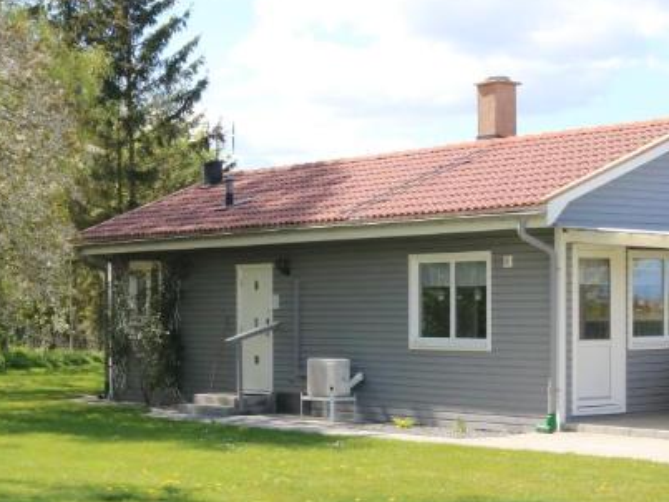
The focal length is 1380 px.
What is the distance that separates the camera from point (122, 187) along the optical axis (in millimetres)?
39322

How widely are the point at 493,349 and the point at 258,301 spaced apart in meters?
5.03

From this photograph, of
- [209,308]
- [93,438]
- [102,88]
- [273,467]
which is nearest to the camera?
[273,467]

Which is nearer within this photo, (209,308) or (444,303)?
(444,303)

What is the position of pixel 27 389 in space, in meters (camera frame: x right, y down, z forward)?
(-6.04, 2.74, 27.40)

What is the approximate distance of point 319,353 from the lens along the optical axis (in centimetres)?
2017

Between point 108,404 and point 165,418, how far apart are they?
118 inches

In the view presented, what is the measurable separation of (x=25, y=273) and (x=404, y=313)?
219 inches

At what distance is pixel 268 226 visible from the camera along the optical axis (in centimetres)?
1996

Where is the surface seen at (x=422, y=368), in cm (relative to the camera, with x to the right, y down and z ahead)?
(119, 158, 1851)

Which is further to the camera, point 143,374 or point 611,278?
point 143,374

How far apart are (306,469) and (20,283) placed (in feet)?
27.2

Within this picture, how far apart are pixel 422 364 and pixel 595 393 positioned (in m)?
2.46

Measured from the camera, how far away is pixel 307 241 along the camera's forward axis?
65.8 feet

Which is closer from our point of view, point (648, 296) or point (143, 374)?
point (648, 296)

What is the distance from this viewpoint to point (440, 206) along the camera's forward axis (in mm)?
17483

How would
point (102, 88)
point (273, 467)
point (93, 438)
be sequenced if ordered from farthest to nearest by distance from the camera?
point (102, 88) → point (93, 438) → point (273, 467)

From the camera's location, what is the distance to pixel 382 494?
36.7 ft

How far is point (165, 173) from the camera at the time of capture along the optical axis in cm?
3931

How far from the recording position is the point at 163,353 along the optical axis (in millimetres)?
22474

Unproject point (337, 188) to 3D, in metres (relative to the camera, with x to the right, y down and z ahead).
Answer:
(0.06, -0.93, 21.01)

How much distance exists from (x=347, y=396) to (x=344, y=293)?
149cm

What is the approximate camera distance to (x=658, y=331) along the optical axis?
18190 millimetres
